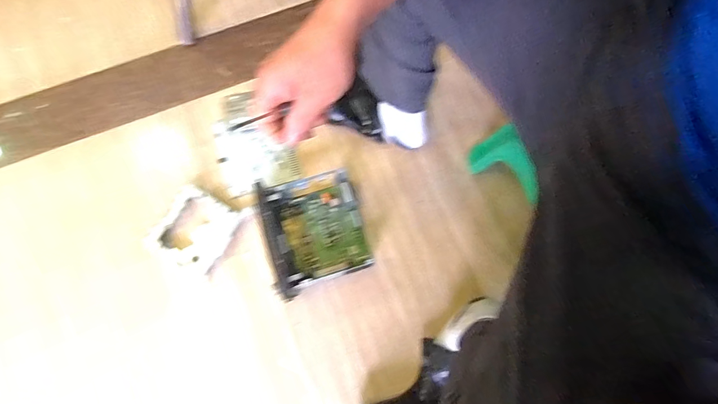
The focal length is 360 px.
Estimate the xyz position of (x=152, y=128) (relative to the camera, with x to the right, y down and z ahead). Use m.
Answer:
(-0.446, -0.158, 0.771)

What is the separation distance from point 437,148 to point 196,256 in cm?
53.7

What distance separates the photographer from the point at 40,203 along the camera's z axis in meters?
0.701

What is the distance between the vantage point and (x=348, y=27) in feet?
0.961

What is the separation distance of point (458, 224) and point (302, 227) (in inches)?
12.51

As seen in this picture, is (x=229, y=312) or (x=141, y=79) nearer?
(x=229, y=312)

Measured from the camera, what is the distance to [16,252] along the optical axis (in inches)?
27.00

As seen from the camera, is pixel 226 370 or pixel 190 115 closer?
pixel 226 370

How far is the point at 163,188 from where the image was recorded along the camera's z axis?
764 mm

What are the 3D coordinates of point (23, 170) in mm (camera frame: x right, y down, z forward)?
(-691, -65, 736)

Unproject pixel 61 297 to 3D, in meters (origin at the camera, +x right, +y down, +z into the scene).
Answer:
(-0.591, 0.190, 0.709)

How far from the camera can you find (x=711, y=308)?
0.312 meters

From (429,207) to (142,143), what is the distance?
0.624 m

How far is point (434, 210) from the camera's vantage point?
74.3 cm

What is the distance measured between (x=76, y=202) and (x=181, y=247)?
0.239 meters

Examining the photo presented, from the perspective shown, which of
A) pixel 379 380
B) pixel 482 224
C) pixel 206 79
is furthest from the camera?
pixel 206 79

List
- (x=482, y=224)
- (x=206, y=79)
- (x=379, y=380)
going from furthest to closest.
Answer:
(x=206, y=79)
(x=482, y=224)
(x=379, y=380)

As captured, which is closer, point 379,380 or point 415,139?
point 379,380

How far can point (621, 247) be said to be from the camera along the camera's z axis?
346 mm

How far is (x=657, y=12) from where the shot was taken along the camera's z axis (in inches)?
14.34

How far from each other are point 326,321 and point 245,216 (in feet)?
0.841

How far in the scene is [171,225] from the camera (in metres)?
0.703

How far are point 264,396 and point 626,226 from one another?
2.105ft
